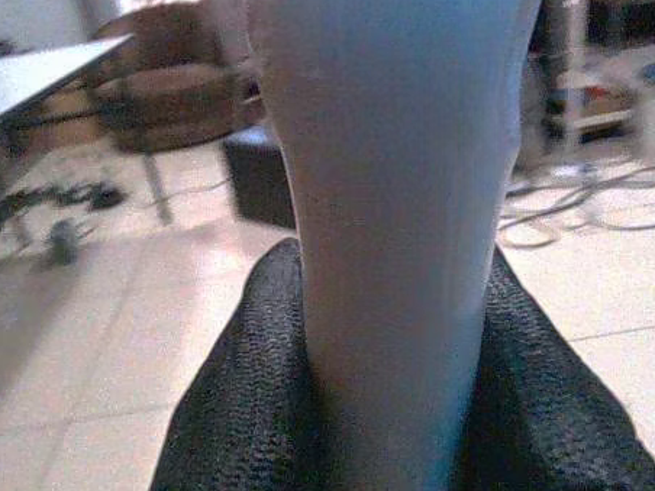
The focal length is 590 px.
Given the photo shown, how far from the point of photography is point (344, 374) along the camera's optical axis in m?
0.06

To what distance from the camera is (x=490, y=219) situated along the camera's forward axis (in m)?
0.06

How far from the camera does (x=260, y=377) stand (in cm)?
6.1

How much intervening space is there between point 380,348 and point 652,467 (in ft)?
0.10

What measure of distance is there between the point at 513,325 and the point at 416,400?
0.052 ft

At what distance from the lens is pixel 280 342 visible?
65 millimetres

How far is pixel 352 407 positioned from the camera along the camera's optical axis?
63 mm

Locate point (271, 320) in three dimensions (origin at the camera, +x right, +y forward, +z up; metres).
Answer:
(-0.006, 0.067, -0.009)

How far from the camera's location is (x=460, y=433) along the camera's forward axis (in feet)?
0.22

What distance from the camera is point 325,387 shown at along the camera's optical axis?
64 mm

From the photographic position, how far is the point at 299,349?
65 millimetres

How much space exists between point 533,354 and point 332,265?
0.084 ft

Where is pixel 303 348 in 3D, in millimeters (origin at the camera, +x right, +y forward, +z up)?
(-3, 65, -11)

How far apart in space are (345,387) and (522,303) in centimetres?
2.6

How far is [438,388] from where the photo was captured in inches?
2.41

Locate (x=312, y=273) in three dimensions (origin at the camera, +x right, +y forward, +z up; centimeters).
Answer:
(-0.2, 6.0, -0.3)
